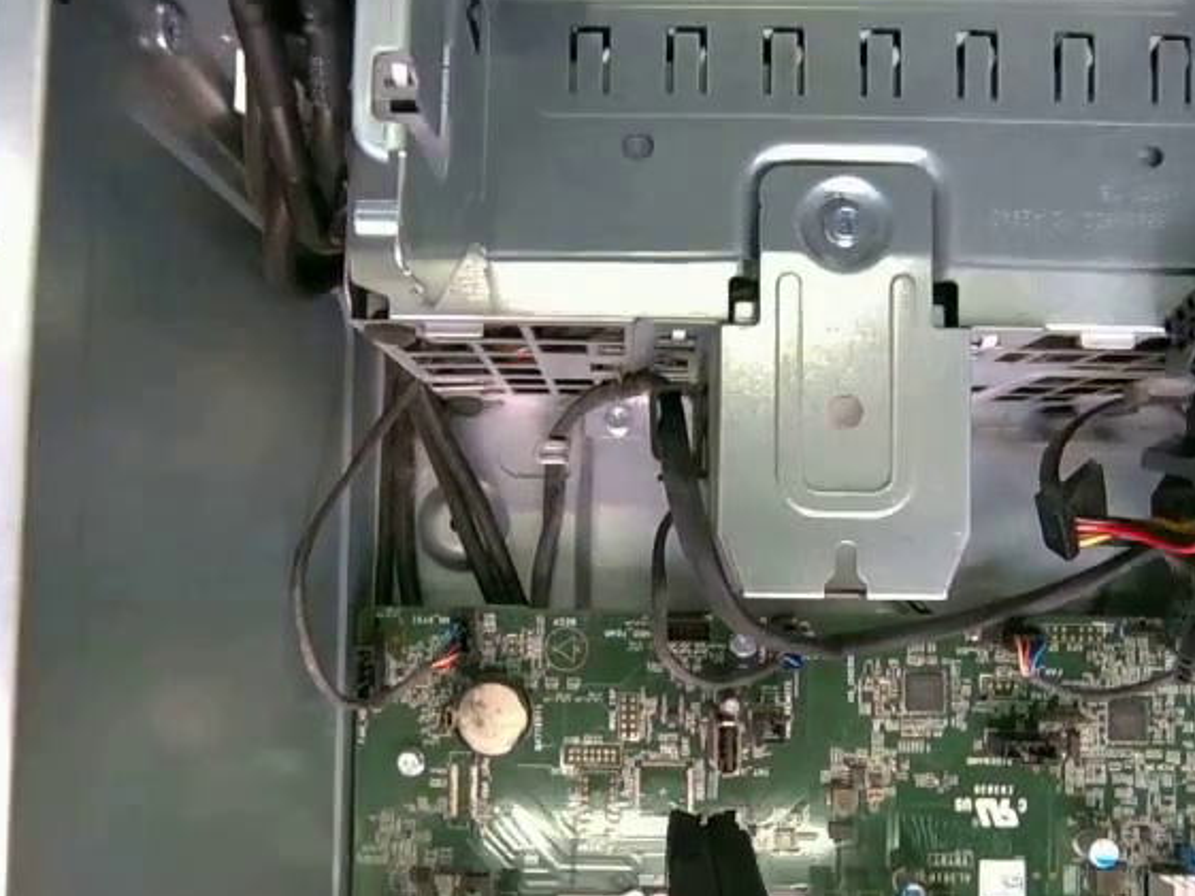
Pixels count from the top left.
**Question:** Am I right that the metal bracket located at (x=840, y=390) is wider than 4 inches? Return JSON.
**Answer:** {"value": false}

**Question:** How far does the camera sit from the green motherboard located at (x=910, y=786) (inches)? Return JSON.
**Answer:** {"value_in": 9.5}

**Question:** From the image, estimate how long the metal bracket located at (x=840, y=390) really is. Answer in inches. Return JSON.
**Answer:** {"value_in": 3.3}

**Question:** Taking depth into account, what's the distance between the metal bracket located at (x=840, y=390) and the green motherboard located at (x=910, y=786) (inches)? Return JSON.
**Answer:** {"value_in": 5.3}

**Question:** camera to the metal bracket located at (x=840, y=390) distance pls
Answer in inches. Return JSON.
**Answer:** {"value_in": 6.4}

